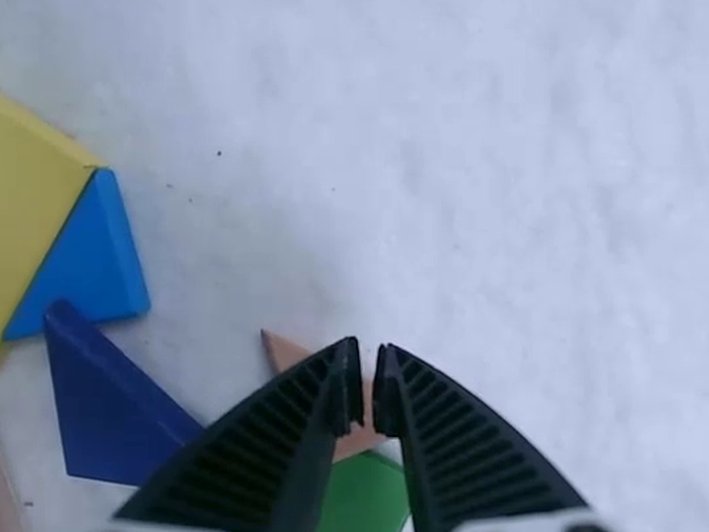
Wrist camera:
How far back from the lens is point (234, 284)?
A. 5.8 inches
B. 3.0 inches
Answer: A
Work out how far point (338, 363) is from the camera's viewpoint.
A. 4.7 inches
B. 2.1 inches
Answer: A
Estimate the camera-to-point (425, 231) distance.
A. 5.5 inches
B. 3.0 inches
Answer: A
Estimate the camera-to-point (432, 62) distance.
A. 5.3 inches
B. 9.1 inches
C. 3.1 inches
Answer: A
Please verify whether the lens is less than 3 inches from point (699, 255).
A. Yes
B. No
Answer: B
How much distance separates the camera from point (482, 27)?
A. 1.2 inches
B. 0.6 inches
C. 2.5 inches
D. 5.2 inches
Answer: D
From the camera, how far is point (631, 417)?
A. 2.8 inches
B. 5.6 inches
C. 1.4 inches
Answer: B
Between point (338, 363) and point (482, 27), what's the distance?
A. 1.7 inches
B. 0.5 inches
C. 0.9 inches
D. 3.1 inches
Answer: D
